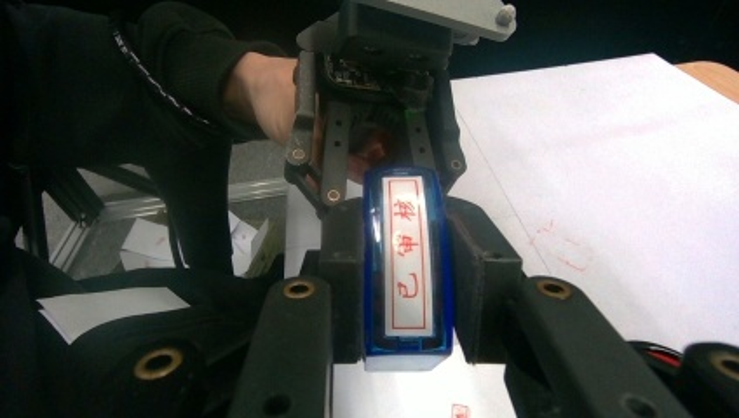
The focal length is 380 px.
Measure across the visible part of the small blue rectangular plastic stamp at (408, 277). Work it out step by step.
Actual size: about 5.1 cm
Endpoints: (408, 168), (408, 370)
Size in the image = 370 - 168 = 202 px
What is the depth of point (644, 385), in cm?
5.0
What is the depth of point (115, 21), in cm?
26.8
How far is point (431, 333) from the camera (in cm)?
8.5
